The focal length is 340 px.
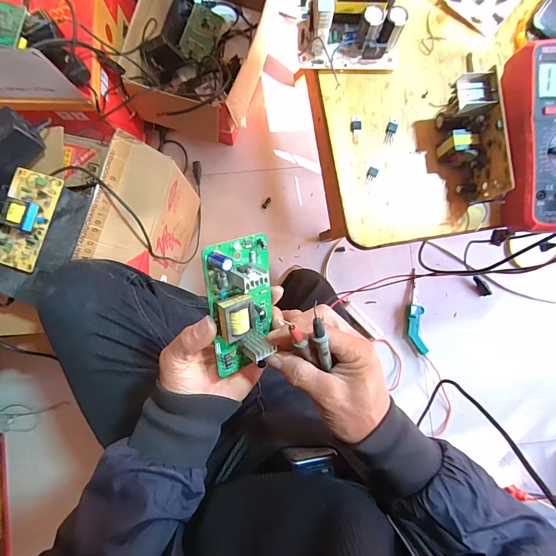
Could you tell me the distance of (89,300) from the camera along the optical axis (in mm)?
452

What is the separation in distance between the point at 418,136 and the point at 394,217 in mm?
96

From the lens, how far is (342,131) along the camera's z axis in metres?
0.37

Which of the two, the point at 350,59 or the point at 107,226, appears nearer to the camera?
the point at 350,59

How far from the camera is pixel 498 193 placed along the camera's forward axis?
12.84 inches

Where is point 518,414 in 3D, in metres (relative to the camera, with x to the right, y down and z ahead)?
(0.635, 0.362, 0.897)

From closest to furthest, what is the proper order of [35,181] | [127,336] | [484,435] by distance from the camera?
[127,336] < [35,181] < [484,435]

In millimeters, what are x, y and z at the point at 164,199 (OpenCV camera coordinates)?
(-214, -149, 640)

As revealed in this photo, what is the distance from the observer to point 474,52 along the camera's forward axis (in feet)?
1.23

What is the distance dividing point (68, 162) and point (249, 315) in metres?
0.53

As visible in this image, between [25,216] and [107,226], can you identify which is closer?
[25,216]

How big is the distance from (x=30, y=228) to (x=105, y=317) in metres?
0.20

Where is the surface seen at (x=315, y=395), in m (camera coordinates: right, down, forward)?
(0.032, 0.101, 0.293)

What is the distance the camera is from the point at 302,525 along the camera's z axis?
26.7 cm

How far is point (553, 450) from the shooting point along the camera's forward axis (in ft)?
2.87

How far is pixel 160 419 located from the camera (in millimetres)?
315

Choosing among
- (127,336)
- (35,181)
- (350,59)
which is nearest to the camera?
(350,59)

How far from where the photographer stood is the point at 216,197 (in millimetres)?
919

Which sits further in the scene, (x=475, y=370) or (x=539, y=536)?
(x=475, y=370)

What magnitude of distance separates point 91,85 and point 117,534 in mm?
718

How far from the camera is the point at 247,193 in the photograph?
92.4cm

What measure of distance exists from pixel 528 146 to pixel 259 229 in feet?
2.15

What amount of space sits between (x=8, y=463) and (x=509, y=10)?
4.262 ft
